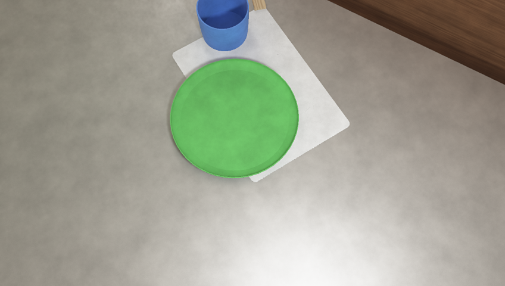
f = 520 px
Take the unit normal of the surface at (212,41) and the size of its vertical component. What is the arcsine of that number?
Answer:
~3°
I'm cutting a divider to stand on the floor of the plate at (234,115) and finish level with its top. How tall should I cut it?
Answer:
~0.6 inches
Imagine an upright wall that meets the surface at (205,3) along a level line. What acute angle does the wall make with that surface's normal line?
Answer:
~88°
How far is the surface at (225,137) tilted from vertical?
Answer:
~90°
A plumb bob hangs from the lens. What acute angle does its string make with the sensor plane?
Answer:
~70°
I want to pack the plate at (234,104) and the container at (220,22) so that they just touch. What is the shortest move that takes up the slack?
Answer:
~1.1 inches
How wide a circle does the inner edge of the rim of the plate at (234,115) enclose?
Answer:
~10.3 inches
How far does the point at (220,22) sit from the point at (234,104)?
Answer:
~8.0 inches
